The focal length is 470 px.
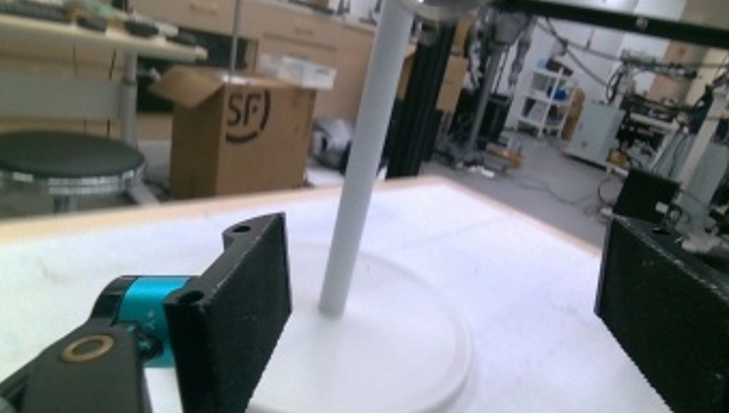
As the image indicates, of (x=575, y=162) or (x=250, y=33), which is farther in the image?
(x=575, y=162)

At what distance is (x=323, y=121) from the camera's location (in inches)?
107.68

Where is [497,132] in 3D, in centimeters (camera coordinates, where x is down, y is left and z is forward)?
(-68.0, -122.8, 423.3)

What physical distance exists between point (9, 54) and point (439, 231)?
188.6 centimetres

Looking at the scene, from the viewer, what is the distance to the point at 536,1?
1195mm

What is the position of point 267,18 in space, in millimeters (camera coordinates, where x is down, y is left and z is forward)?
(-1074, 546, 2754)

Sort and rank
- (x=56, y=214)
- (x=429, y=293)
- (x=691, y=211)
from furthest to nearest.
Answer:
(x=691, y=211) → (x=56, y=214) → (x=429, y=293)

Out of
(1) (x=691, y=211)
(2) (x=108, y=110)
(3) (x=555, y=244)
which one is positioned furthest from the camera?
(1) (x=691, y=211)

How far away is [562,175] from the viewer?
13.912 feet

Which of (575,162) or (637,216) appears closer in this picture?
(637,216)

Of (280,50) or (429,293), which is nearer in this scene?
(429,293)

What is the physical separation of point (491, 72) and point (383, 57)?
142.16 inches

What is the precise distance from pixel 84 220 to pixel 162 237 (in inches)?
2.57

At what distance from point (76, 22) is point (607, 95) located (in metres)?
4.67

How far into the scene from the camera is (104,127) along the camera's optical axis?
201.3 cm

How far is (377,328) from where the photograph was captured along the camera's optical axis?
32.3cm

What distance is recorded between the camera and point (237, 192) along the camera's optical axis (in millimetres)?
1963

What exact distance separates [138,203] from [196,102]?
418 millimetres

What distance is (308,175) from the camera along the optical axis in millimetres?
2492

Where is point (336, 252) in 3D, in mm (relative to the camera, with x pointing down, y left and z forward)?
(31, 18, 309)

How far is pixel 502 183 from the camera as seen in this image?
354.1 centimetres

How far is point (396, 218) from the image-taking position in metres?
0.56

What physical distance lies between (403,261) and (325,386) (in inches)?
8.23
